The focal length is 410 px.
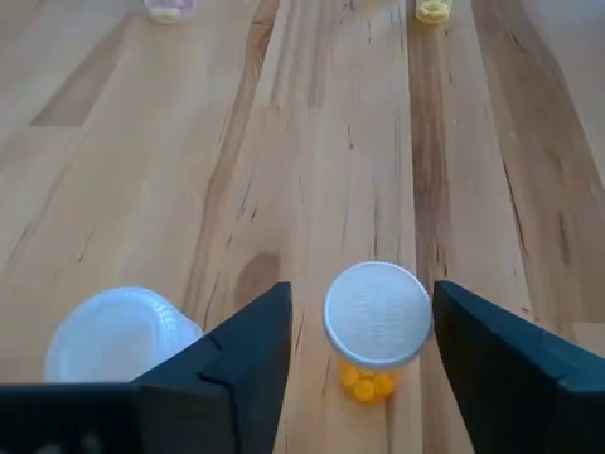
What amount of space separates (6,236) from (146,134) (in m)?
0.081

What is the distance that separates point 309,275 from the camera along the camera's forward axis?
0.556 ft

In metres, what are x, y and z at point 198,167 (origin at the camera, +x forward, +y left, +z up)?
(0.209, 0.052, 0.030)

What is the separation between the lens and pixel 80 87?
0.254 meters

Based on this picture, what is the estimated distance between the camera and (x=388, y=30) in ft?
0.849

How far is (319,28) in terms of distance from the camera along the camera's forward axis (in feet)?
0.876

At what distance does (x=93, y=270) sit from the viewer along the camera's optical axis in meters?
0.182

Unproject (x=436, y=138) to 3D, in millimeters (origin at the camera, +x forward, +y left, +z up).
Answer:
(204, -69, 45)

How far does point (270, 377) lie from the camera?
0.080m

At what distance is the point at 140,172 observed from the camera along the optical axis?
0.693 feet

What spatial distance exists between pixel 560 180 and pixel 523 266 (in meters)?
0.053

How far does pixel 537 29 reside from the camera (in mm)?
246

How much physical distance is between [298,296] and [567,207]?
126 millimetres

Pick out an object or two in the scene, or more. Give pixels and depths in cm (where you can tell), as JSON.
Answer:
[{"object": "clear bottle", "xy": [119, 337]}, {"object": "upright orange medicine bottle", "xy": [376, 320], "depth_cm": 9.3}]

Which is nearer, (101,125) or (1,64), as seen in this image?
(101,125)

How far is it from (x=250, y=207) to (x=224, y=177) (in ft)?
0.078

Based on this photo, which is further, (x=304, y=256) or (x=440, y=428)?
(x=304, y=256)

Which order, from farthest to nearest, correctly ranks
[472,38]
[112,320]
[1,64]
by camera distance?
[1,64] > [472,38] > [112,320]
